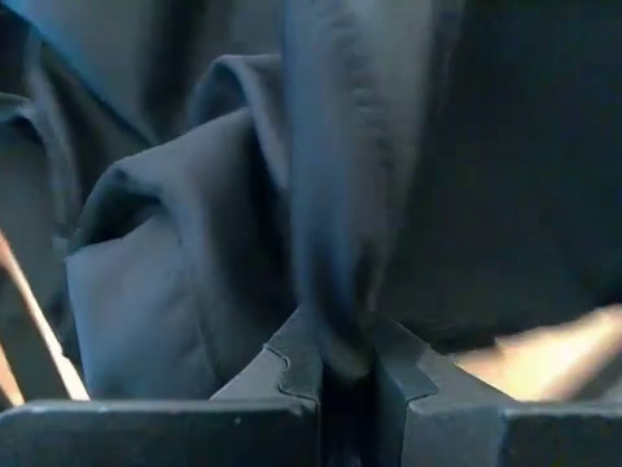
[request] Depth reading at point (14, 344) in inches?
[reply] about 9.3 inches
[request] distance camera point (1, 314)
Give it in inches.
[reply] about 9.4 inches
[request] From where this photo was taken, how far away is point (395, 428) in inches?
[reply] about 2.5 inches
[request] I'm trying to tell which is farther from the camera, point (125, 419) or point (272, 375).
[reply] point (272, 375)
[request] Find the depth of point (372, 420). Give it in inches.
[reply] about 2.9 inches
[request] how far away is point (119, 418) from the camera in this shot
Give it in inches.
[reply] about 1.3 inches
